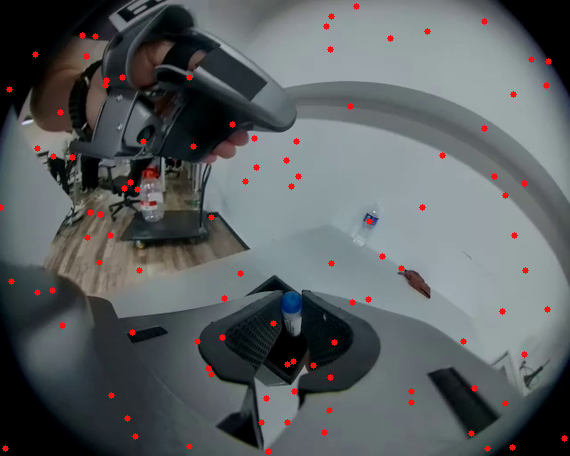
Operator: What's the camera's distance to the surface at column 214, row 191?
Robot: 163.7 centimeters
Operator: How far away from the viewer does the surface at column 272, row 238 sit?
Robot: 103.6 centimeters
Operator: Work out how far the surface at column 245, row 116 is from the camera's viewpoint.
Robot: 8.0 centimeters
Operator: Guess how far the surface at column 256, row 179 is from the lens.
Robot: 103.4 centimeters
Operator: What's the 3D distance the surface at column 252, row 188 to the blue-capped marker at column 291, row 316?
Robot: 110.7 centimeters
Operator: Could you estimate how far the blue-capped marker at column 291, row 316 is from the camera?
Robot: 9.7 centimeters
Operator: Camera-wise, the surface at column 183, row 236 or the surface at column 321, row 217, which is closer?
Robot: the surface at column 321, row 217
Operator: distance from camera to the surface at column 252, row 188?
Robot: 108.9 centimeters
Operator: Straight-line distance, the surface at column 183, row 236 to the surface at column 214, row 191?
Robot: 89.1 centimeters
